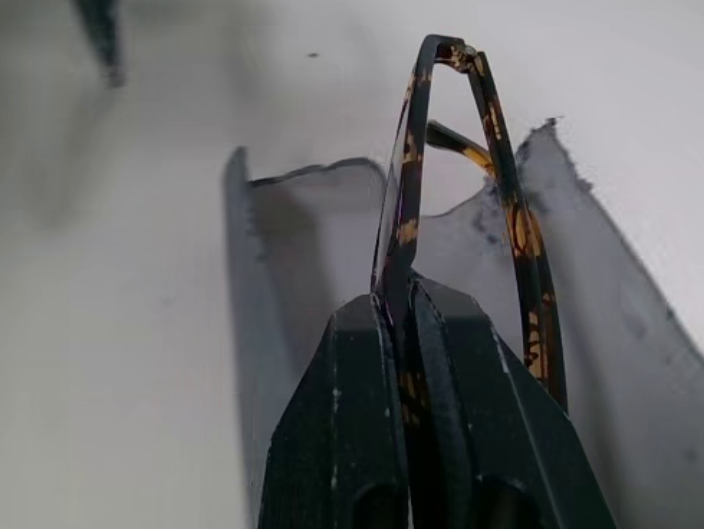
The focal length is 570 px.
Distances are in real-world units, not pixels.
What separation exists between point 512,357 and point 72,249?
0.165 meters

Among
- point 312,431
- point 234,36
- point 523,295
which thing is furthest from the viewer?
point 234,36

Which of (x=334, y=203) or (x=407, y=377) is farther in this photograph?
(x=334, y=203)

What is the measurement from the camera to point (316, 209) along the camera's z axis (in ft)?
0.652

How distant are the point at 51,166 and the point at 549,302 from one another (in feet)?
0.632

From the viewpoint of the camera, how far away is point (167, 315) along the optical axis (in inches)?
6.82

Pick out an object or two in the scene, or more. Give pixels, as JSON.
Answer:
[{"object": "case", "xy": [604, 365]}]

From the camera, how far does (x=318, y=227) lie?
0.195 metres

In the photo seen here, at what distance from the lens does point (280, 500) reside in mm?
58

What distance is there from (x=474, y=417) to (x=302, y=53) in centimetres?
25.4

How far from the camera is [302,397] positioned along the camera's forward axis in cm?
6.7

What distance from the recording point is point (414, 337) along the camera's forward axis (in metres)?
0.079

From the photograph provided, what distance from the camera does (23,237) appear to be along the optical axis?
0.626 ft

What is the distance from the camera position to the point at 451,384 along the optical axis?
0.066 m

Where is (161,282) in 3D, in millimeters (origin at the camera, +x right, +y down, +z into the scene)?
(-62, 6, 181)

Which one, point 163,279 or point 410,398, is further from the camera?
point 163,279

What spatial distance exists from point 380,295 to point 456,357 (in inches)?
0.90

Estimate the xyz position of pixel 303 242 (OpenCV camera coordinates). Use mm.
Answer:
(-16, -8, 191)
